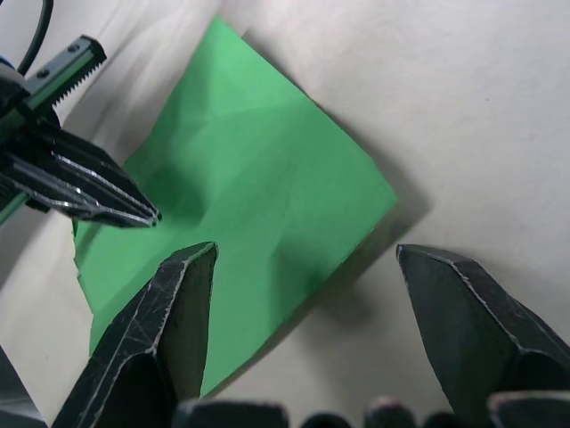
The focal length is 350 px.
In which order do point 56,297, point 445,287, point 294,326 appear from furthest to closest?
point 56,297, point 294,326, point 445,287

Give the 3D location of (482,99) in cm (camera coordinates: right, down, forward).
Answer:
(6.0, -3.4, 10.5)

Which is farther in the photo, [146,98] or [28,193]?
[146,98]

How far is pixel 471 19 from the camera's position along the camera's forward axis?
0.369ft

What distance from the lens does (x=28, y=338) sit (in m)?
0.20

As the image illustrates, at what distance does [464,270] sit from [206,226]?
0.10 meters

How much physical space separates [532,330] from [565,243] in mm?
37

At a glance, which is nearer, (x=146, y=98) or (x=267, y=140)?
(x=267, y=140)

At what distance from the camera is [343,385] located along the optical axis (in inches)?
3.96

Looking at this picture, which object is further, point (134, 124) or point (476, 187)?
point (134, 124)

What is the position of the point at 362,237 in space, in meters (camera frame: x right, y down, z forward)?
(0.024, 0.008, 0.108)

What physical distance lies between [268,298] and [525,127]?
93 mm

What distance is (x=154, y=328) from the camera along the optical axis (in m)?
0.06

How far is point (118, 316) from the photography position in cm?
6.4

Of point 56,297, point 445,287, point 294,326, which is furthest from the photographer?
point 56,297

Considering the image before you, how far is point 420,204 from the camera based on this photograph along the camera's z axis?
0.346 ft

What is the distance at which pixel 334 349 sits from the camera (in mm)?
105

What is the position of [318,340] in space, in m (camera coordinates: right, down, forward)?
(0.010, 0.040, 0.108)

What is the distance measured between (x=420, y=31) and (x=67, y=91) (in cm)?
15.8

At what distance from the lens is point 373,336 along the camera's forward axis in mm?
101

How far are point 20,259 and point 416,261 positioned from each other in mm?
264

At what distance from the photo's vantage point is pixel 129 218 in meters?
0.13
